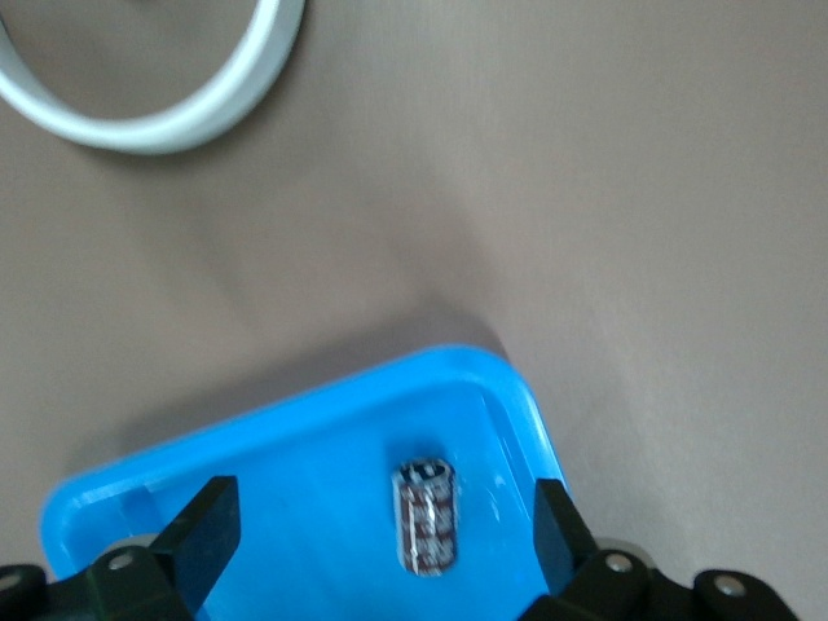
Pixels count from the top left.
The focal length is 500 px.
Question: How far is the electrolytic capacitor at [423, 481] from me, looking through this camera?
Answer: about 231 mm

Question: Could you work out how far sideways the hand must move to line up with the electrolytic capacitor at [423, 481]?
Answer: right by 13 mm

